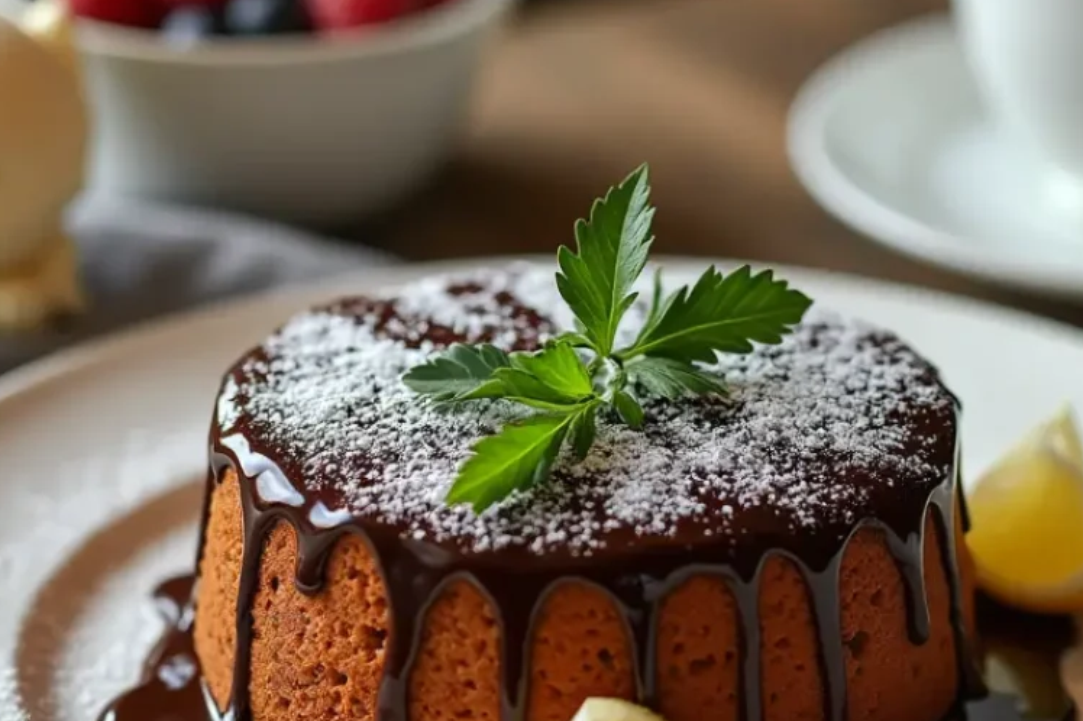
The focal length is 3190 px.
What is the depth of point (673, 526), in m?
0.427
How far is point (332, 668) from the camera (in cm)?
44.6
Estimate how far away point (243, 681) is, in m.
0.456
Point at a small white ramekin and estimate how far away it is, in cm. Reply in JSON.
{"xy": [274, 81], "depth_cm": 58.5}
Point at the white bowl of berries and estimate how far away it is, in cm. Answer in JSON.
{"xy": [261, 0], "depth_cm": 59.1}
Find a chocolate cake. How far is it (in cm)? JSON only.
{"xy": [556, 576], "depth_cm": 42.5}
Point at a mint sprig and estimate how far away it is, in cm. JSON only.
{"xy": [597, 351], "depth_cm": 44.9}
